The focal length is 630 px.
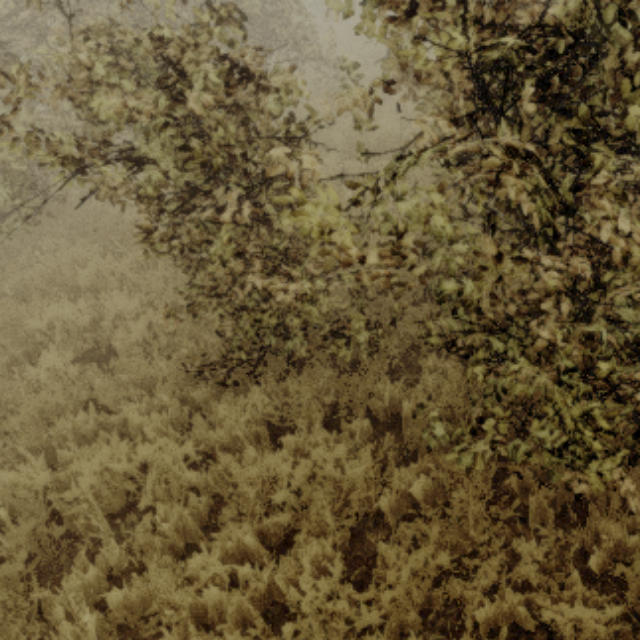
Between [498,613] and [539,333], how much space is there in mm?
2038

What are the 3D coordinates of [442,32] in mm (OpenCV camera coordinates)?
(547, -1250, 2710)

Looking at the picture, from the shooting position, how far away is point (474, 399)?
450cm

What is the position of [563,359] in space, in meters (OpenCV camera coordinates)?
(1.11, 0.18, 2.74)

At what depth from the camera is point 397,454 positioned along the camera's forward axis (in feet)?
17.3

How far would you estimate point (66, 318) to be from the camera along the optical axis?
7.31 m

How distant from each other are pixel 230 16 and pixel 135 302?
13.6 feet

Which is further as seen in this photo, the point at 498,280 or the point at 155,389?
the point at 155,389

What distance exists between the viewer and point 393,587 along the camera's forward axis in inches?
161

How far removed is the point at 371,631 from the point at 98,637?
179cm

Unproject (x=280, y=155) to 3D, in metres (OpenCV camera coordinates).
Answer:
(-0.14, -0.64, 2.52)

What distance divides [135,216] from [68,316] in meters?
2.28

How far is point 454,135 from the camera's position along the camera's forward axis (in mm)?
2182

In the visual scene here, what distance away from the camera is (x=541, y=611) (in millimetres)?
3763

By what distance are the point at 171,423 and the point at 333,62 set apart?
8.64 m

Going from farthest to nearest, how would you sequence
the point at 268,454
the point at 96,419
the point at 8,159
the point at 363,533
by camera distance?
1. the point at 8,159
2. the point at 96,419
3. the point at 268,454
4. the point at 363,533

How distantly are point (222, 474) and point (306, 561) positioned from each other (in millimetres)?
1602

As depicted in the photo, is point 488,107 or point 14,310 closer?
point 488,107

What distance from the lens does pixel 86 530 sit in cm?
525

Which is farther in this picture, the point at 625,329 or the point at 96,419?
the point at 96,419

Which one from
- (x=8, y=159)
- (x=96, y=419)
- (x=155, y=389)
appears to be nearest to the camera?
(x=96, y=419)

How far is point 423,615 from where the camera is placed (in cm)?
416

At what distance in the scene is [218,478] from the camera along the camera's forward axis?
4.90 meters
